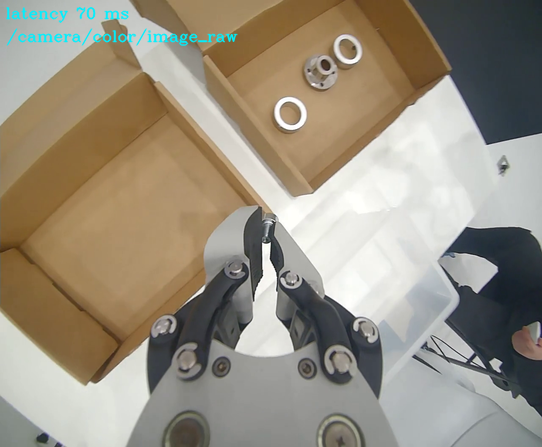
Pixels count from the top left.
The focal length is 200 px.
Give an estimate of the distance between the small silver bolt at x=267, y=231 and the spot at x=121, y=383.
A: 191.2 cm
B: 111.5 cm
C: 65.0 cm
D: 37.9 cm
D
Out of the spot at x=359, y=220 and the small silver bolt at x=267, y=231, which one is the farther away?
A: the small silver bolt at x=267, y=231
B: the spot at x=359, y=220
B
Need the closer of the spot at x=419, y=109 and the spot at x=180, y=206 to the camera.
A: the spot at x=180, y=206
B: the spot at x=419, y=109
A
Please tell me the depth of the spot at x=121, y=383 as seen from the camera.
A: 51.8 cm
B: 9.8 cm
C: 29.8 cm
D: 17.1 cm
C
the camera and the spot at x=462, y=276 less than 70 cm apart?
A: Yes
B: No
B
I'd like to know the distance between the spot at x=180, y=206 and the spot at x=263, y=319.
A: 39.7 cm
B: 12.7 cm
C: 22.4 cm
C
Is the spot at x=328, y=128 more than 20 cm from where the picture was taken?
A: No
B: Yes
B
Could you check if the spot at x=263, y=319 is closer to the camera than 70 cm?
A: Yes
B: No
A
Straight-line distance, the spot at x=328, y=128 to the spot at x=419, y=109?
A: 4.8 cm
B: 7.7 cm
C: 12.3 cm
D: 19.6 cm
D
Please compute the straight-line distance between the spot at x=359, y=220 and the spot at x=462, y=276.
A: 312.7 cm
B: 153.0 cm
B
